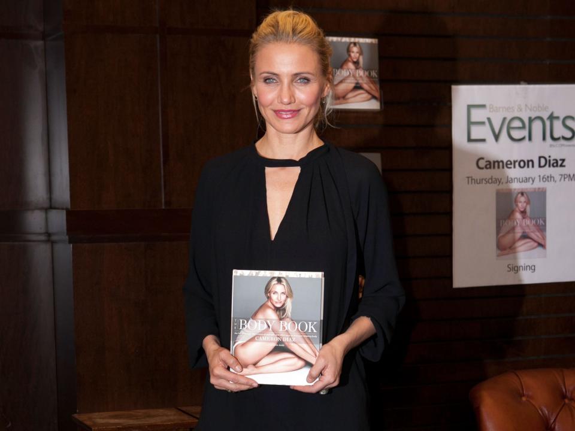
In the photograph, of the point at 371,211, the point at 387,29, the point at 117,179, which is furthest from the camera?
the point at 387,29

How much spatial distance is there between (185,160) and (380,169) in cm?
116

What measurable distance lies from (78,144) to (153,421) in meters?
1.29

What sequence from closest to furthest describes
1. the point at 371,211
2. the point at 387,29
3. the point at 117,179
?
the point at 371,211 < the point at 117,179 < the point at 387,29

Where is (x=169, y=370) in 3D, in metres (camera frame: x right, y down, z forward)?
(-0.56, 0.73, 3.50)

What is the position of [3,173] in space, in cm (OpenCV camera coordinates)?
(-138, -20, 360)

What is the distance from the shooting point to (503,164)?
427 centimetres

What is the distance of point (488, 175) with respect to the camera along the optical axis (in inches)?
167

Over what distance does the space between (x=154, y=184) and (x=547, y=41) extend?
8.08ft

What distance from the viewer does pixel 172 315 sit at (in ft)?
11.4

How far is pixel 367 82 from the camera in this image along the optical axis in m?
4.03

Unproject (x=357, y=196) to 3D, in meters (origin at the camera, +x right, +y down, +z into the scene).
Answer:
(0.16, -0.05, 1.75)

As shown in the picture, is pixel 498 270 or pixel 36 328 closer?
pixel 36 328

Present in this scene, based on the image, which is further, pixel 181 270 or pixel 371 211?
pixel 181 270

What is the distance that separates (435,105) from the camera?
13.7 feet

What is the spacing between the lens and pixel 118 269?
3422 millimetres

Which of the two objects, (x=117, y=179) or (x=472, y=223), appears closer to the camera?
(x=117, y=179)

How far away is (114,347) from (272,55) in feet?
7.02

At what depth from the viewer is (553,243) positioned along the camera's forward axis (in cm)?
436

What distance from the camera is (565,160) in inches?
171

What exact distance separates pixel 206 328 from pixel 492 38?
122 inches

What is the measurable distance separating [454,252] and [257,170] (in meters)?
2.64

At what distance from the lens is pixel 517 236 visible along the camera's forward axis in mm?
4309
